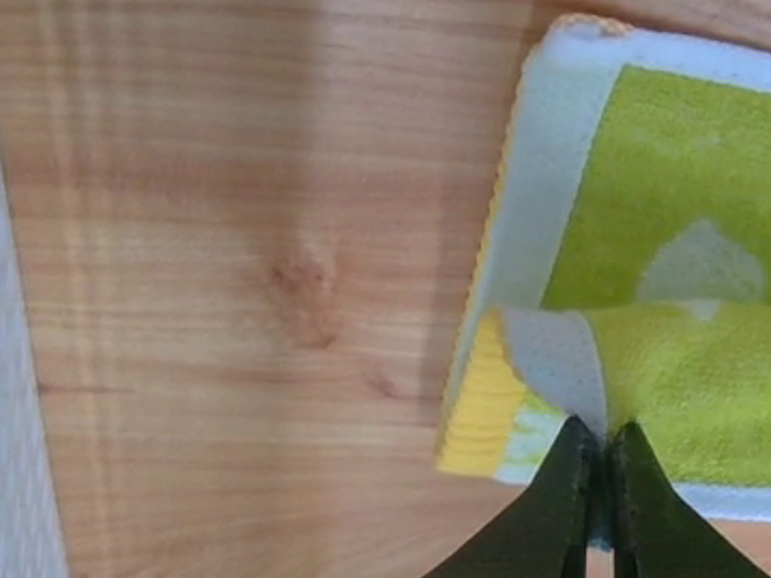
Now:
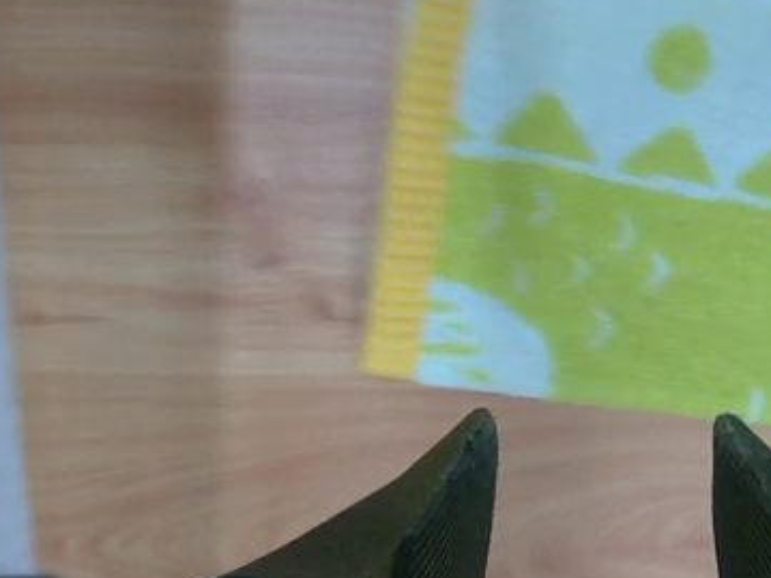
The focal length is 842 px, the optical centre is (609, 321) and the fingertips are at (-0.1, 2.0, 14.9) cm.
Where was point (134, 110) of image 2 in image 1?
[175, 188]
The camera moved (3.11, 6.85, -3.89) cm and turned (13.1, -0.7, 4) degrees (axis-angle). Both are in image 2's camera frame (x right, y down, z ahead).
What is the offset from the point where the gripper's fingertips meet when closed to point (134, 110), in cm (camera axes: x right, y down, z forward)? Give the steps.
In image 1: (175, 188)
Lens distortion: small
Corrected for the turn = (175, 188) rotated by (-13.1, 0.7, -4) degrees = (189, 412)
Disparity in y = 412 - 110 = 302 px
Pixels from centre = 412 - 321 = 91 px
Depth = (focal length * move down - pixels from centre * move ahead) / disparity = (842 * 6.85 - 91 * (-3.89)) / 302 = (5767.7 - (-353.99)) / 302 = 6121.69 / 302 = 20.3 cm
Right of the camera ≈ -11.6 cm
Down from the camera ≈ -5.2 cm
Offset = (right, down, depth) - fingertips = (-11.6, -5.2, 20.3) - (-0.1, 2.0, 14.9) = (-11.5, -7.2, 5.4) cm
Would closing now pinch that exact spot? no
